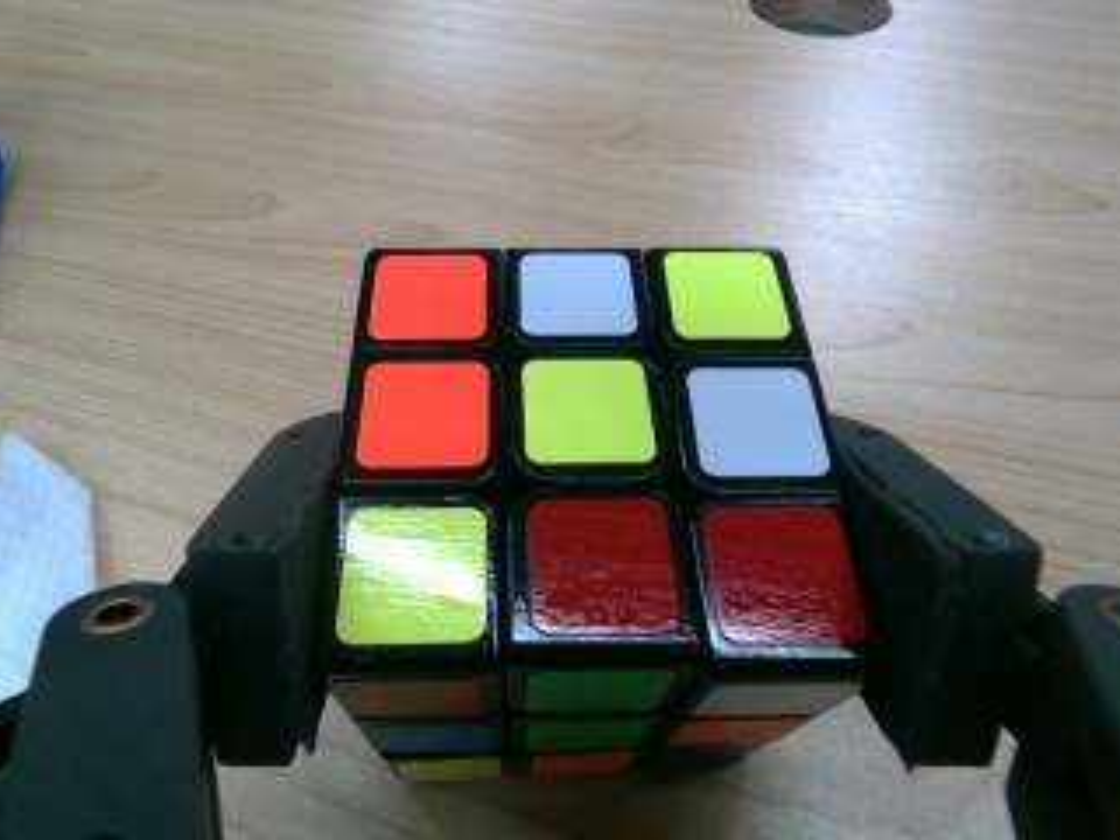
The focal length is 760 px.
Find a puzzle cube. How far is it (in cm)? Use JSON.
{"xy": [586, 509], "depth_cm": 7.3}
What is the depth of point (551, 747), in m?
0.101
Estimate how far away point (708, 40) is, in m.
0.264
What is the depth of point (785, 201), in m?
0.206
